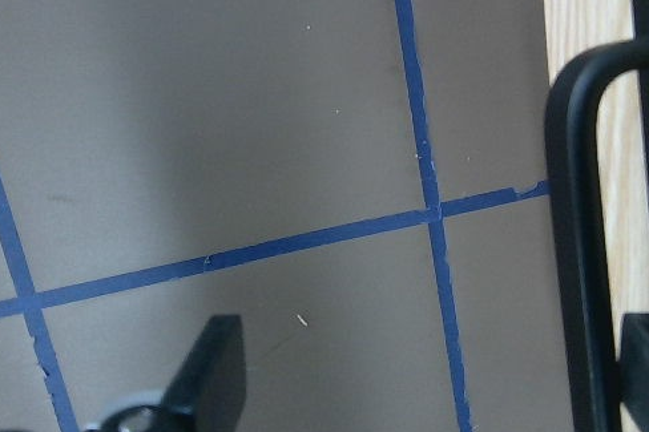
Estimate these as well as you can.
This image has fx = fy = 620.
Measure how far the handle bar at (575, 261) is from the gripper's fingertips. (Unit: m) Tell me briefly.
Something like 0.042 m.
